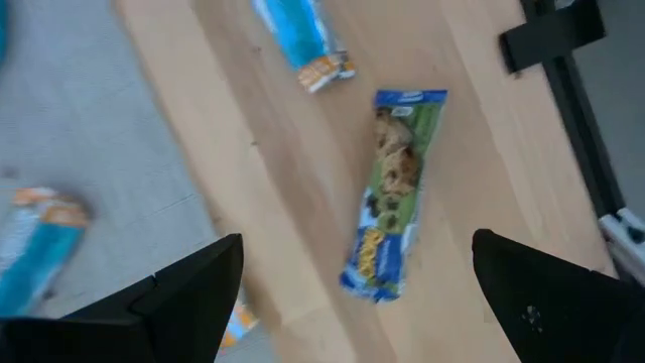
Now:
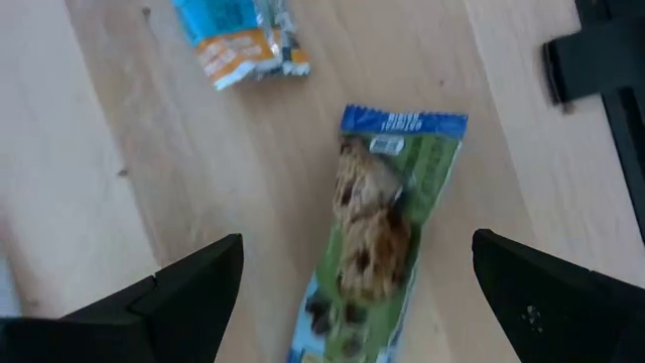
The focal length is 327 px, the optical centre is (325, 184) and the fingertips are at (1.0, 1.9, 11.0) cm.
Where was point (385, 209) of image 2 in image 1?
[403, 147]
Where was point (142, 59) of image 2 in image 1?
[257, 77]
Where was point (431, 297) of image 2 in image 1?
[437, 199]
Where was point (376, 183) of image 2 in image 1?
[397, 133]
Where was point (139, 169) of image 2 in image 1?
[262, 140]
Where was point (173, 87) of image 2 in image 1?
[276, 91]
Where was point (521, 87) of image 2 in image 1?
[486, 64]
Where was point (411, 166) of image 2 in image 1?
[416, 122]
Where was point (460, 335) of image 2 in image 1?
[457, 222]
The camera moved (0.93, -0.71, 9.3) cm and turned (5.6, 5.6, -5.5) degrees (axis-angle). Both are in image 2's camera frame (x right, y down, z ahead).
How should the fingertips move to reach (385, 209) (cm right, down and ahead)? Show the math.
Same point in image 1: (403, 147)
Lens distortion: small
Without the rotation = (403, 147) rotated by (-5.6, -5.6, 5.5) degrees = (371, 185)
Parallax in y = 185 − 209 = -24 px
Pixels from centre = 185 − 184 = 1 px
Depth = (focal length × move down − pixels from centre × move ahead) ÷ parallax = (327 × (-0.71) − 1 × 9.3) ÷ (-24) = (-232.17 − 9.3) ÷ (-24) = -241.47 ÷ (-24) = 10.1 cm
Right of the camera = (x − centre x) × depth ÷ focal length = (385 − 325) × 10.1 ÷ 327 = 1.9 cm
Down from the camera = (y − centre y) × depth ÷ focal length = (209 − 184) × 10.1 ÷ 327 = 0.8 cm
From the fingertips = (right, down, depth) − fingertips = (1.9, 0.8, 10.1) − (1.0, 1.9, 11.0) = (0.9, -1.1, -0.9) cm
Would the fingertips close on that exact spot? maybe
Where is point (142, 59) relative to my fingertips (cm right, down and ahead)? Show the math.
Same point in image 1: (257, 77)
Lens distortion: small
Without the rotation = (257, 77) rotated by (-5.6, -5.6, 5.5) degrees = (234, 102)
Parallax in x = 234 − 142 = 92 px
Pixels from centre = 234 − 325 = -91 px
Depth = (focal length × move right − pixels from centre × move ahead) ÷ parallax = (327 × 0.93 − (-91) × 9.3) ÷ 92 = (304.11 − (-846.3)) ÷ 92 = 1150.41 ÷ 92 = 12.5 cm
Right of the camera = (x − centre x) × depth ÷ focal length = (142 − 325) × 12.5 ÷ 327 = -7.0 cm
Down from the camera = (y − centre y) × depth ÷ focal length = (59 − 184) × 12.5 ÷ 327 = -4.8 cm
From the fingertips = (right, down, depth) − fingertips = (-7.0, -4.8, 12.5) − (1.0, 1.9, 11.0) = (-8.0, -6.7, 1.5) cm
Would the fingertips close on that exact spot? no
